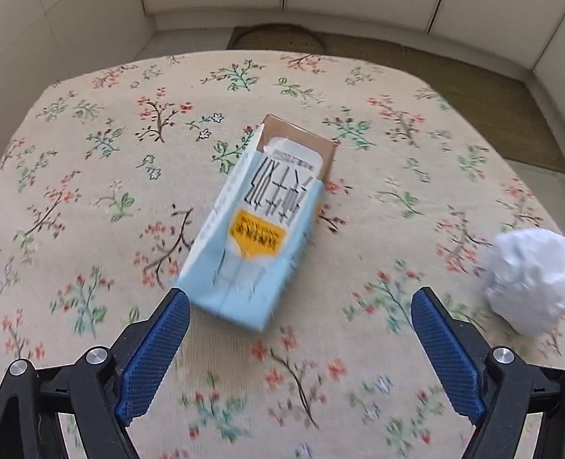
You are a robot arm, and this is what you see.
pixel <502, 105> / the blue carton at <258, 230> distance	869 mm.
direct distance pixel <509, 256>–pixel <47, 162>	360 mm.
viewer distance to pixel <509, 256>	148 mm.
